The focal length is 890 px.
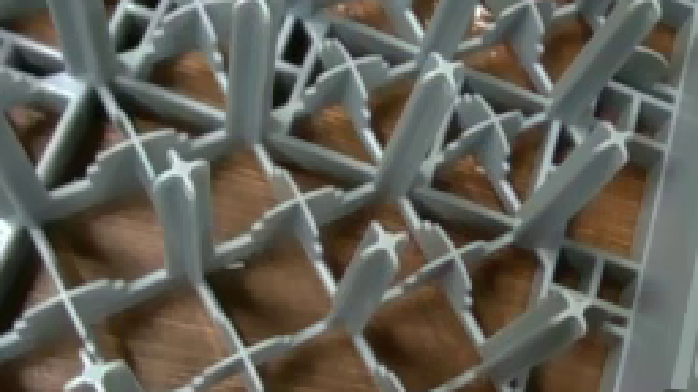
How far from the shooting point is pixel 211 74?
33.1 cm

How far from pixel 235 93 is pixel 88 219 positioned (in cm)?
6.9

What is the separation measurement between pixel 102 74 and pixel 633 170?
19.5 centimetres

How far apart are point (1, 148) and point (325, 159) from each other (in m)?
0.104

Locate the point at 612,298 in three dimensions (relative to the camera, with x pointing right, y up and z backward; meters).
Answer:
(0.098, -0.038, -0.318)

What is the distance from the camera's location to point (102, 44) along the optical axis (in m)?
0.296

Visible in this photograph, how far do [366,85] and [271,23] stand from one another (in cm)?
8.4

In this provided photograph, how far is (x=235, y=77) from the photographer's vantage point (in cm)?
27.4

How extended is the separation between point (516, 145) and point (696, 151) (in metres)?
0.067

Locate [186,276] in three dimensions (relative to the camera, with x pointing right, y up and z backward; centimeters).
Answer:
(-5.0, -2.6, -29.4)

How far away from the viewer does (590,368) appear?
1.016 feet

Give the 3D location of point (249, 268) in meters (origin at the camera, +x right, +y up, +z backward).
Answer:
(-0.032, -0.025, -0.311)

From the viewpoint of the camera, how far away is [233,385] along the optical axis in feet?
0.963

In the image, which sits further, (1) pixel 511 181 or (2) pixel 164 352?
(1) pixel 511 181

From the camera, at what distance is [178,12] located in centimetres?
31.2

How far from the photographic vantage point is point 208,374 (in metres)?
0.275

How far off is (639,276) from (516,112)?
2.96 inches

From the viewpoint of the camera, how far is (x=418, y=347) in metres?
0.307

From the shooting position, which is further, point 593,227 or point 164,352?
point 593,227

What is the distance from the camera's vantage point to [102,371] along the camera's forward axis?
0.203 m
